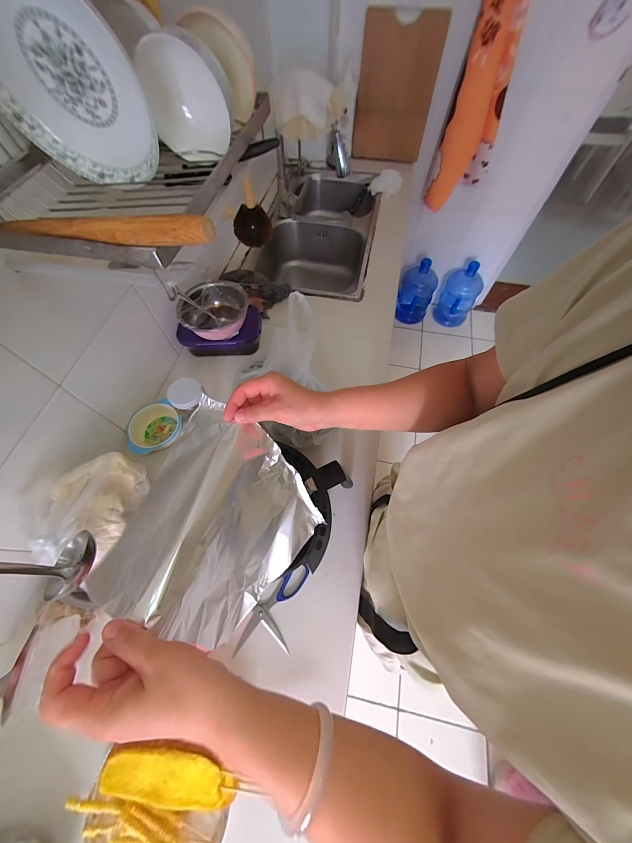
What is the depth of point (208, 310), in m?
0.684
